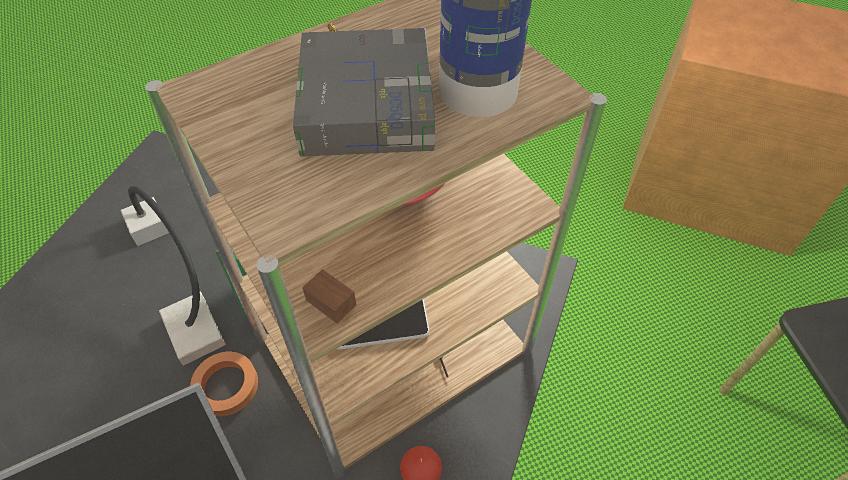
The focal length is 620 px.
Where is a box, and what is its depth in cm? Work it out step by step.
Location: (364, 93)
Opposite edges: (296, 94), (431, 89)
Span in pixels = √((431 - 296)² + (94 - 89)²) = 135 px
True span ≈ 13.6 cm
Depth = focal length · true span / span in pixels = 620 · 13.6 / 135 = 62.5 cm
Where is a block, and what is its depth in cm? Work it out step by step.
Location: (329, 296)
Opposite edges: (310, 281), (349, 310)
Span in pixels = √((349 - 310)² + (310 - 281)²) = 49 px
True span ≈ 5.8 cm
Depth = focal length · true span / span in pixels = 620 · 5.8 / 49 = 73.4 cm
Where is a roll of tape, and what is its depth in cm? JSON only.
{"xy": [243, 392], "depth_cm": 108.6}
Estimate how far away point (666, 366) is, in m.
2.073
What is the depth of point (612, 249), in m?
2.367
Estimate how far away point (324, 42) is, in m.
0.677
